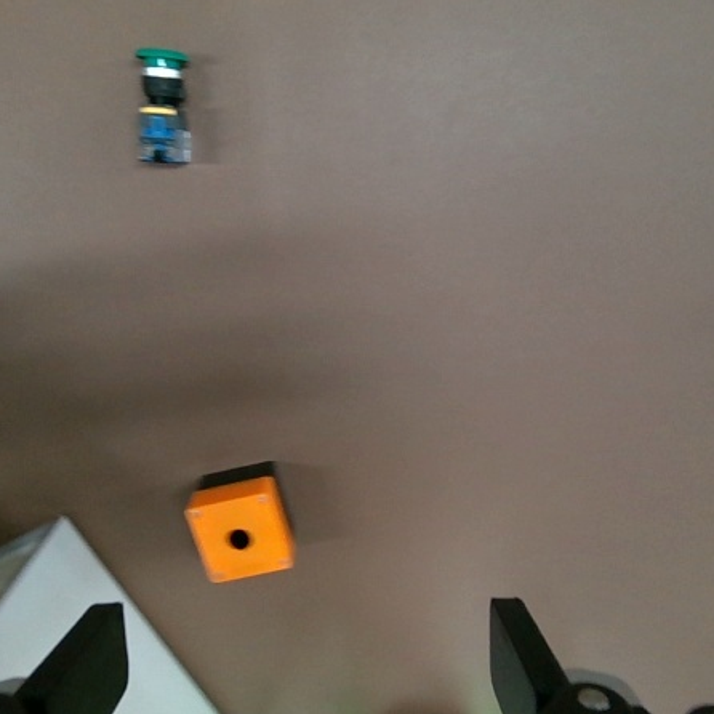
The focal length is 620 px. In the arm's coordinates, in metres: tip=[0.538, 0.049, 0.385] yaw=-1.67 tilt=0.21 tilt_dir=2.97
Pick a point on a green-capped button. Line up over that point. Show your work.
Green-capped button: at (162, 106)
Going straight down, the gripper lands at: (339, 308)
Error right in the picture ≈ -0.126 m
Error up in the picture ≈ 0.159 m
Picture right, in the arm's axes = (cos(yaw), sin(yaw)) = (cos(-1.67), sin(-1.67)) = (-0.099, -0.995)
Picture up, in the arm's axes = (-sin(yaw), cos(yaw)) = (0.995, -0.099)
Move = error right × picture right + error up × picture up = -0.126 × (-0.099, -0.995) + 0.159 × (0.995, -0.099) = (0.171, 0.110) m
New position = tip + move = (0.538, 0.049) + (0.171, 0.110) = (0.709, 0.159) m
Distance to move = √(0.171² + 0.110²) = 0.203 m
Lined up before the move (within 0.02 m)? 0.203 ≥ 0.02, so no
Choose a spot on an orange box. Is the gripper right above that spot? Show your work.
Orange box: at (239, 538)
Going straight down, the gripper lands at: (339, 308)
Error right in the picture ≈ -0.091 m
Error up in the picture ≈ -0.197 m
Picture right, in the arm's axes = (cos(yaw), sin(yaw)) = (cos(-1.67), sin(-1.67)) = (-0.099, -0.995)
Picture up, in the arm's axes = (-sin(yaw), cos(yaw)) = (0.995, -0.099)
Move = error right × picture right + error up × picture up = -0.091 × (-0.099, -0.995) + (-0.197) × (0.995, -0.099) = (-0.187, 0.110) m
New position = tip + move = (0.538, 0.049) + (-0.187, 0.110) = (0.351, 0.159) m
Distance to move = √((-0.187)² + 0.110²) = 0.217 m
Lined up (within 0.02 m)? 0.217 ≥ 0.02, so no
